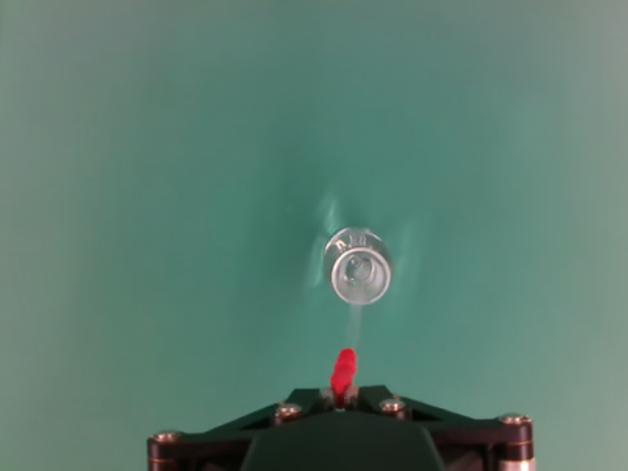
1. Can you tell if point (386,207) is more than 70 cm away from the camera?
no
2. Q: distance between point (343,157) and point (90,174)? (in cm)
My estimate is 18.3 cm.
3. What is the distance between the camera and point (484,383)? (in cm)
Around 45.9 cm.
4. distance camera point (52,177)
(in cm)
It's about 44.0 cm away.
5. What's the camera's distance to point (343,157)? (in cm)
Roughly 43.4 cm from the viewpoint.
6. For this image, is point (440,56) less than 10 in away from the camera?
no
